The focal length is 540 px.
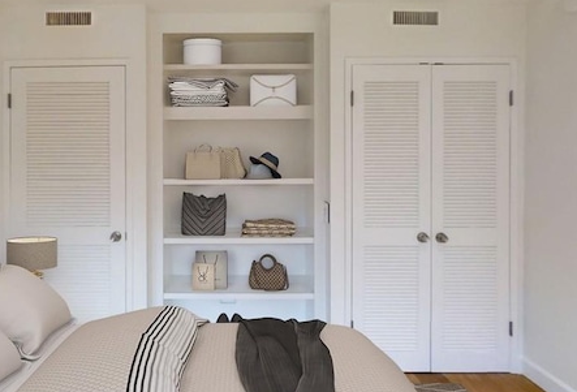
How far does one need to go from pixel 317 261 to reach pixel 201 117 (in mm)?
1218

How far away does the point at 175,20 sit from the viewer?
352cm

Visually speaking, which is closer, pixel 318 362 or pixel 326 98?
pixel 318 362

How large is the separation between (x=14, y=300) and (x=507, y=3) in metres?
3.17

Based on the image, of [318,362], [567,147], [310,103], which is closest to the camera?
[318,362]

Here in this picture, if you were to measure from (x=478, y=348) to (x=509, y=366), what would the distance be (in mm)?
237

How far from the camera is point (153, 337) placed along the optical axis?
1.74 metres

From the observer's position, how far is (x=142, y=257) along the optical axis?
3.41 m

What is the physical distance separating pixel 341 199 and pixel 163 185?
1186 millimetres

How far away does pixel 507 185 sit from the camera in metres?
3.49

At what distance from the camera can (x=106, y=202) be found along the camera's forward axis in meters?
3.39

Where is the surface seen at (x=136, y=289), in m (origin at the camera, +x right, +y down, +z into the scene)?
(-0.97, 0.59, 3.42)

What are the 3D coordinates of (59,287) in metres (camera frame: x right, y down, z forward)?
(-1.46, 0.58, 3.43)

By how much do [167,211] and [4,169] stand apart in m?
1.06

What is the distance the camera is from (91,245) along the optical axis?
3.41 m

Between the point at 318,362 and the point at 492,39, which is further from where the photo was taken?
the point at 492,39

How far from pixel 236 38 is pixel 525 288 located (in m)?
2.52

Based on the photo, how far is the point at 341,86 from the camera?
3392 mm

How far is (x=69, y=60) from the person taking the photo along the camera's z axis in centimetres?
335

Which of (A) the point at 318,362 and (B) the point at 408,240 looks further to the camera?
(B) the point at 408,240

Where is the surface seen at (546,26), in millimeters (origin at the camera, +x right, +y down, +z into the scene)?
(1508, -993, 3231)

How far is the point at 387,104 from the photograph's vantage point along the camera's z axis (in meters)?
3.42

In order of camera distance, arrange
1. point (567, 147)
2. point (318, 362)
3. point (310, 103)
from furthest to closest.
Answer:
point (310, 103) > point (567, 147) > point (318, 362)
